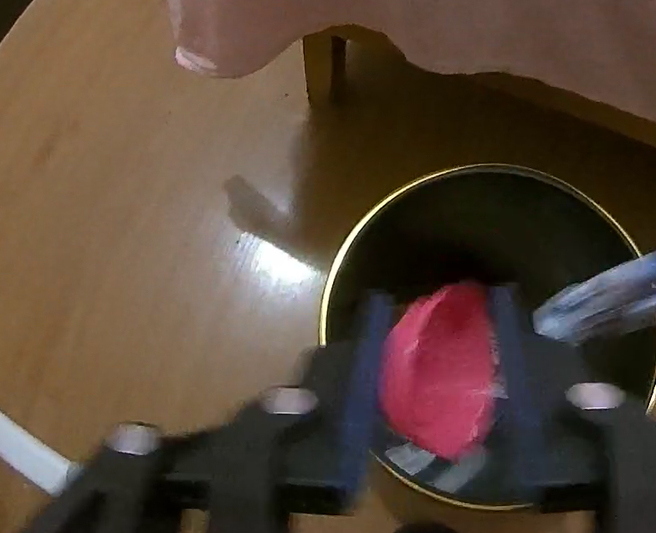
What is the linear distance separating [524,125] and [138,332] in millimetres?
546

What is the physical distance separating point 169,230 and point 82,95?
0.258 metres

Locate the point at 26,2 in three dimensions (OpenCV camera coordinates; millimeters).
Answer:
(-561, -416, 708)

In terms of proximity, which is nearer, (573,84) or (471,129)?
(573,84)

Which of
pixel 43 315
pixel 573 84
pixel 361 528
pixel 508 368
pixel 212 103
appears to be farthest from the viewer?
pixel 212 103

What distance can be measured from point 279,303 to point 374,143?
0.226 meters

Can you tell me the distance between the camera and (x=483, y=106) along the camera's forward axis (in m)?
0.629

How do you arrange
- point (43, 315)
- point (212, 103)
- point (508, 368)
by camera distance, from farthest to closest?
point (212, 103) > point (43, 315) > point (508, 368)

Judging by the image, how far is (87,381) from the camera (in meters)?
0.549

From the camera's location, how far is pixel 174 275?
0.580 m

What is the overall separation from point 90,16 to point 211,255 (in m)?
0.459

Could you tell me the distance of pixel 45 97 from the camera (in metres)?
0.652

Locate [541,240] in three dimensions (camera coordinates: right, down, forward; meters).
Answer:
(0.177, -0.019, 0.404)

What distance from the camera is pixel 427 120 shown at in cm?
62.4

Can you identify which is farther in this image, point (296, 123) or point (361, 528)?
point (296, 123)

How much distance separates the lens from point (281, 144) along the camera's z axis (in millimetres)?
621

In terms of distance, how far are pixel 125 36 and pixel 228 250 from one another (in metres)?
0.379

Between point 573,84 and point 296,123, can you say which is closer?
point 573,84

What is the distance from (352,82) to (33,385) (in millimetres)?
565

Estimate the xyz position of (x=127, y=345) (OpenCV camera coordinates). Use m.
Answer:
(-0.232, 0.096, 0.560)

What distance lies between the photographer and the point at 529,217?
389 millimetres

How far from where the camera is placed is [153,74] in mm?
655

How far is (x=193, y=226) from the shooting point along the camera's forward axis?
23.43 inches
